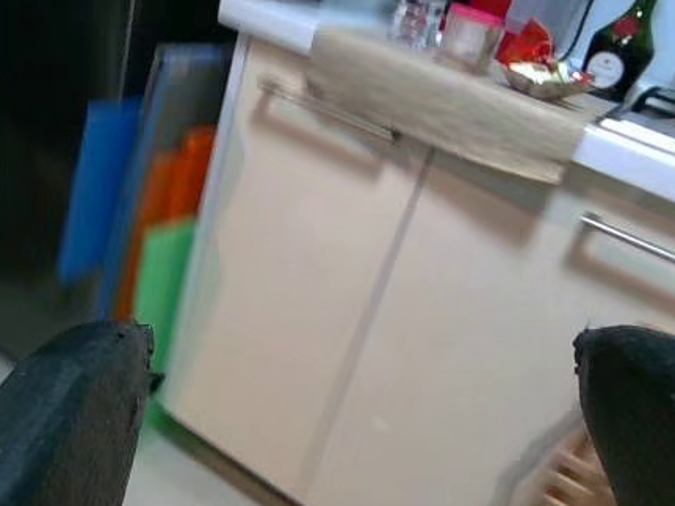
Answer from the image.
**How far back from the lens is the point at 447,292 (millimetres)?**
approximately 791mm

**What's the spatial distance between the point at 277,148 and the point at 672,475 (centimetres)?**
approximately 80.5cm

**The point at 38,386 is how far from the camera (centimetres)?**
approximately 7.0cm

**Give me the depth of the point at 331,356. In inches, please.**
approximately 35.0in

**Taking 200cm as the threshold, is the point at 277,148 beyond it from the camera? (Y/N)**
N

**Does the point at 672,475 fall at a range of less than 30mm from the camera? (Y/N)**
N

